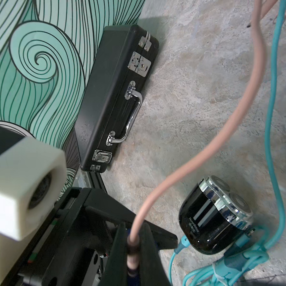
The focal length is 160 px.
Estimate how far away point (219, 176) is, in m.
0.184
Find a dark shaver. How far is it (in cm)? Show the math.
Location: (215, 218)
Endpoints: (188, 242), (238, 195)
Span in the image = sqrt((238 - 188)^2 + (242 - 195)^2) = 69 px
True span ≈ 6.8 cm
Depth = focal length * true span / span in the image = 160 * 6.8 / 69 = 15.8 cm
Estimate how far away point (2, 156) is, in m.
0.065
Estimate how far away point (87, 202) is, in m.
0.131
